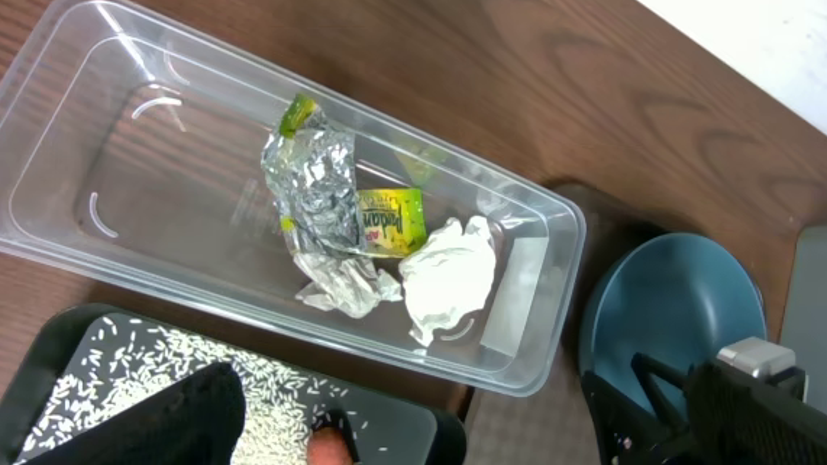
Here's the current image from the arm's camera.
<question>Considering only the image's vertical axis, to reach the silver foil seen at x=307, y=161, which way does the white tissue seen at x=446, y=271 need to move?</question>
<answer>Up.</answer>
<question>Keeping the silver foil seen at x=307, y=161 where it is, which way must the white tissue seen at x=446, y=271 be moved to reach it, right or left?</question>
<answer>Left.</answer>
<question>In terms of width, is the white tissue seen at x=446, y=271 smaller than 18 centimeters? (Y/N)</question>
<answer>Y.</answer>
